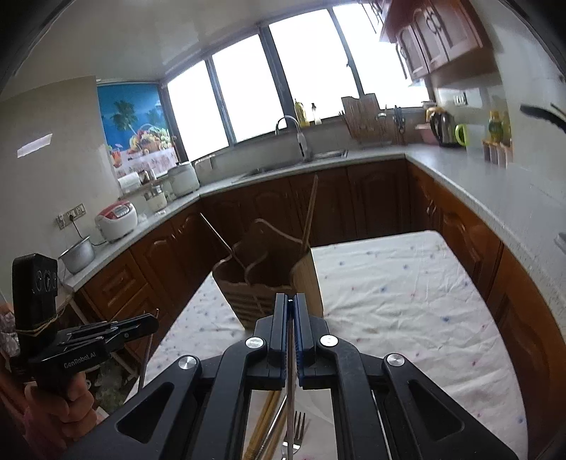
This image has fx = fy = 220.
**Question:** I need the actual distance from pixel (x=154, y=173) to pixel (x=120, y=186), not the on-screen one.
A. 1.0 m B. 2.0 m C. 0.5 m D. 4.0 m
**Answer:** C

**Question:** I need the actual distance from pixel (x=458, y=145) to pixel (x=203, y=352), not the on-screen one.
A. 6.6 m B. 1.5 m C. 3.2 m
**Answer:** B

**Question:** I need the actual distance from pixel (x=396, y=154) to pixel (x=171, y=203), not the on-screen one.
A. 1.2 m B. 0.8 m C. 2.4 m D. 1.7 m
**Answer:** D

